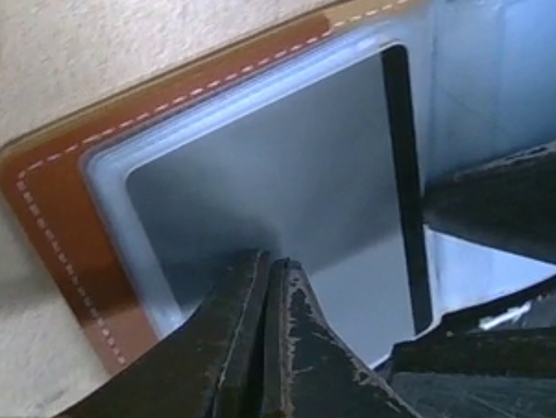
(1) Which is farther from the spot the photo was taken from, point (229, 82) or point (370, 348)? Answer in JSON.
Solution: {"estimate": "point (370, 348)"}
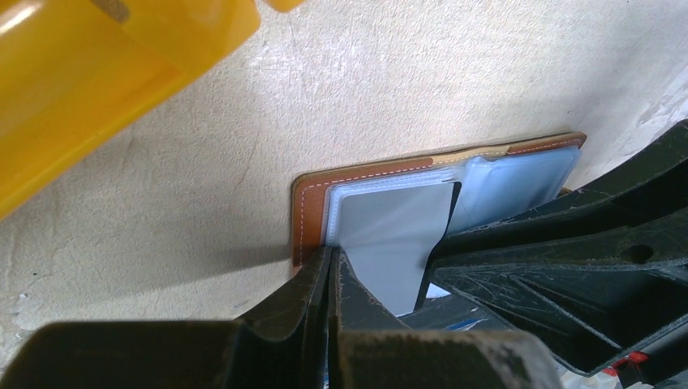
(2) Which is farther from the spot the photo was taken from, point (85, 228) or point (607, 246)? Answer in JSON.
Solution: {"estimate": "point (607, 246)"}
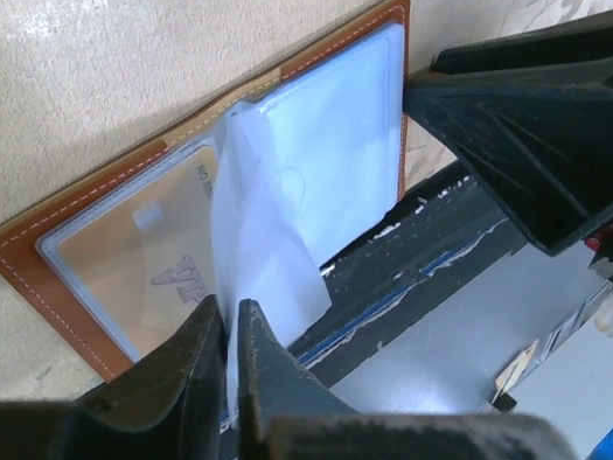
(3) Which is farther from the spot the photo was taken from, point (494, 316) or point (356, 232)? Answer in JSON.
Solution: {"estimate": "point (494, 316)"}
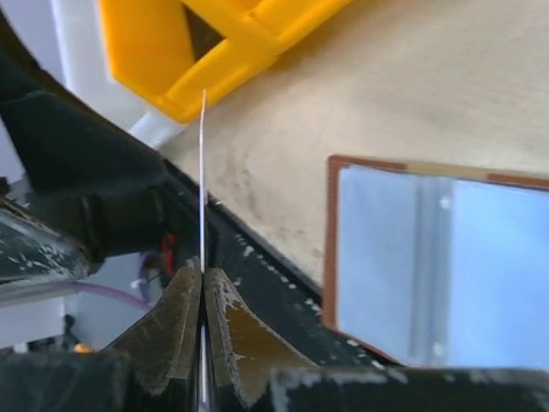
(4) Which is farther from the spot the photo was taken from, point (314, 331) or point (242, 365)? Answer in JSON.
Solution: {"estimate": "point (314, 331)"}
